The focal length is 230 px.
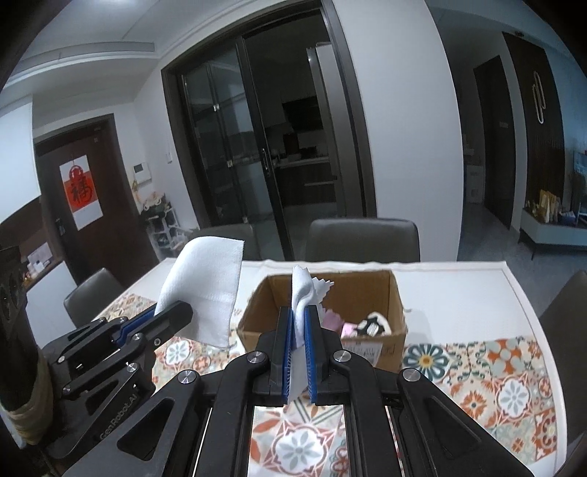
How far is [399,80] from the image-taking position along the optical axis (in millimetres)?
888

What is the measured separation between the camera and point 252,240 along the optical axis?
83.0 cm

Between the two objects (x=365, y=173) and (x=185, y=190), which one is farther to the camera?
(x=185, y=190)

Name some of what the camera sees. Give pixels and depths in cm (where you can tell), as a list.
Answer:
- bench (459, 294): 43.8 cm
- open cardboard box (393, 305)
- thin white cloth (302, 294): 12.6 cm

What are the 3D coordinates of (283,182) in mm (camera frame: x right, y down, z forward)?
(-217, -1122, 3515)

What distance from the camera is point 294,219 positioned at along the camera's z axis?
312.4cm

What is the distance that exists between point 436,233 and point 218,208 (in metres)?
1.78

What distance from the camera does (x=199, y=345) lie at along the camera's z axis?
1.558ft

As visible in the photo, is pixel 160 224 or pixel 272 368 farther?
pixel 160 224

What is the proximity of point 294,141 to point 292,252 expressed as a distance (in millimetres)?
2385

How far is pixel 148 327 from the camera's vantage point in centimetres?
10.9

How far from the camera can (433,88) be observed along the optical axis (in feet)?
2.74

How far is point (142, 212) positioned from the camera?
1.83m

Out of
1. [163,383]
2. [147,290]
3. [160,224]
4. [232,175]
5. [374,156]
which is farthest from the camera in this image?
[160,224]

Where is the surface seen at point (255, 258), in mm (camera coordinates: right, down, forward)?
(-154, 22, 834)

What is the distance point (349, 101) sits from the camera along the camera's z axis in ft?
3.54

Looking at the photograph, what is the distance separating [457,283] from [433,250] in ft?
3.29

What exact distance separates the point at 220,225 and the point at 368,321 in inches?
75.55
